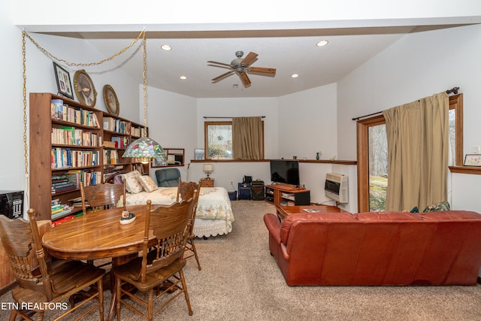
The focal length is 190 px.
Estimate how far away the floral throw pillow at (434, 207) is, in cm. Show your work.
Endpoints: (423, 209), (450, 207)
True span ~ 29.0 cm
Span in the image = sqrt((450 - 423)**2 + (209 - 207)**2) = 27 px
Distance = focal length * true span / span in the image = 190 * 29.0 / 27 = 204.1 cm
